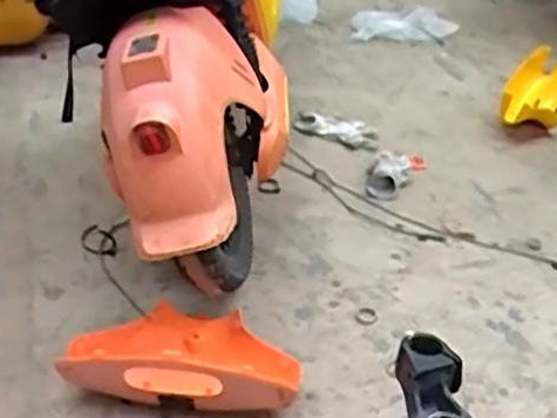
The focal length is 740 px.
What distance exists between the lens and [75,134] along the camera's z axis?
1.274 meters

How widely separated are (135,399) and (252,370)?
0.487ft

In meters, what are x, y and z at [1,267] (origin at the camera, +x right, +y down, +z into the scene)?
(-0.382, 0.080, 1.046)

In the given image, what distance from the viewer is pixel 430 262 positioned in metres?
1.196

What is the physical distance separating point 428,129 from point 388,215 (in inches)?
13.52

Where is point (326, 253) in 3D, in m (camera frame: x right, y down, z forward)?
(0.075, 0.069, 1.158)

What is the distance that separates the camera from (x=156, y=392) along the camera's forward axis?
894mm

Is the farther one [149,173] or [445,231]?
[445,231]

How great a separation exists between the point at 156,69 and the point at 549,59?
1.162 metres

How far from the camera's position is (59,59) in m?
1.529

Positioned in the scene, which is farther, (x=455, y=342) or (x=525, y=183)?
(x=525, y=183)

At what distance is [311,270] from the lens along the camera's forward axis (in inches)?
44.63

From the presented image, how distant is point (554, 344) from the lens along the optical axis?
105.4 cm

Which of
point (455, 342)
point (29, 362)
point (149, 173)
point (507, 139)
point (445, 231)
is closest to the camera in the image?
point (149, 173)

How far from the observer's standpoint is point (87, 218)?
3.673 feet

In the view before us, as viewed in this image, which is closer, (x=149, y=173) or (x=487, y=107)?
(x=149, y=173)

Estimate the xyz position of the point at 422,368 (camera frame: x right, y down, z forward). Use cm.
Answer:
(10.5, 11.6, 53.7)

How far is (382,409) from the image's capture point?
3.067ft

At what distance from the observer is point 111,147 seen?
88.7cm

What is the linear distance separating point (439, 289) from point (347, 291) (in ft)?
0.469

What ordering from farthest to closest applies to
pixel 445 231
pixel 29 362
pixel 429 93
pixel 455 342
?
1. pixel 429 93
2. pixel 445 231
3. pixel 455 342
4. pixel 29 362

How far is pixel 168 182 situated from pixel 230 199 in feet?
0.250

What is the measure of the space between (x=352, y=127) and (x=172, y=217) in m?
0.703
